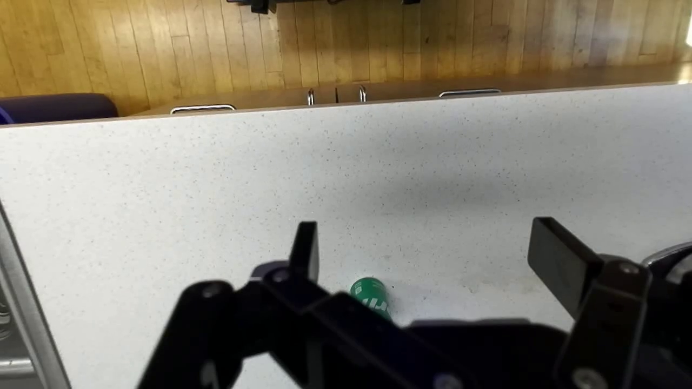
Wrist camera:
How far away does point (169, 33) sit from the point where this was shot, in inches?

It's 49.4 inches away.

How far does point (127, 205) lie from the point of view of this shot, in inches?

I'd estimate 21.5 inches.

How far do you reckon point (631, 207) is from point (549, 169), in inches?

Just about 5.6 inches.

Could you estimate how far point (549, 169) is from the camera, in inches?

Approximately 21.9 inches.

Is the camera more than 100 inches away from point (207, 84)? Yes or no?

no

